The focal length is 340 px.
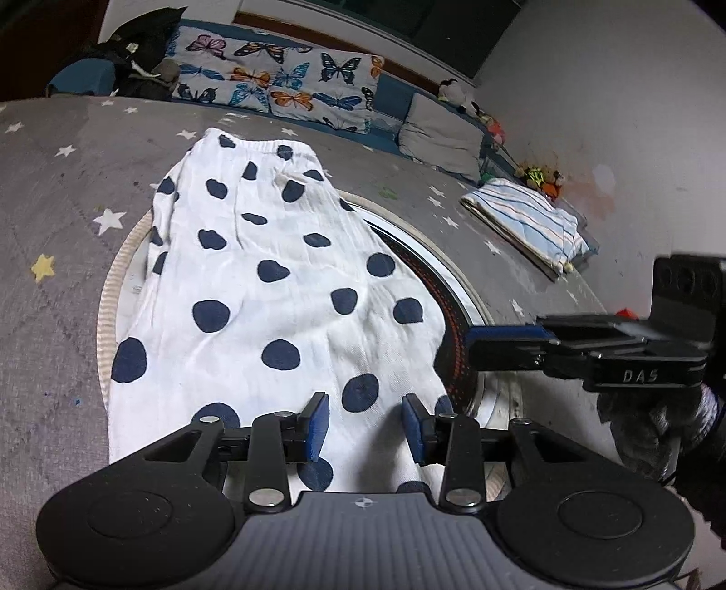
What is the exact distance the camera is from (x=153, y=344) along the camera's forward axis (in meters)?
0.140

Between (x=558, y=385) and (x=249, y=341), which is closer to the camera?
(x=249, y=341)

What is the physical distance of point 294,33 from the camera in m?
1.553

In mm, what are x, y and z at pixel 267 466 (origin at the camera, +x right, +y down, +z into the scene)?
(-23, 35, 72)

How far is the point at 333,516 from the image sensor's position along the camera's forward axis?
5.7 centimetres

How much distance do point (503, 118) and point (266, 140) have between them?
2.791 metres

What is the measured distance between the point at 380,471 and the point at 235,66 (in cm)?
187.2

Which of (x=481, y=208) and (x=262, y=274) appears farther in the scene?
(x=481, y=208)

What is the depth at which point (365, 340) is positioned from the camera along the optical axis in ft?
0.654

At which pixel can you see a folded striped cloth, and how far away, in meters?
[526,223], 0.512 meters

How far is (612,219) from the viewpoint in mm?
1627

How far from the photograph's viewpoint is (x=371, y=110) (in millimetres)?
1734

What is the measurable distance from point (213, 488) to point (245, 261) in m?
0.172

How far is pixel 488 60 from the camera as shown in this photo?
7.996 ft

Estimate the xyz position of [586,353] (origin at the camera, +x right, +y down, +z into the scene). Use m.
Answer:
(0.109, 0.017, 0.142)

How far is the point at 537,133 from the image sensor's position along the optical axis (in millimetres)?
2078

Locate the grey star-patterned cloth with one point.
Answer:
(54, 213)

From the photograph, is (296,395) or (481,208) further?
(481,208)

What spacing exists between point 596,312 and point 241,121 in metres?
0.710
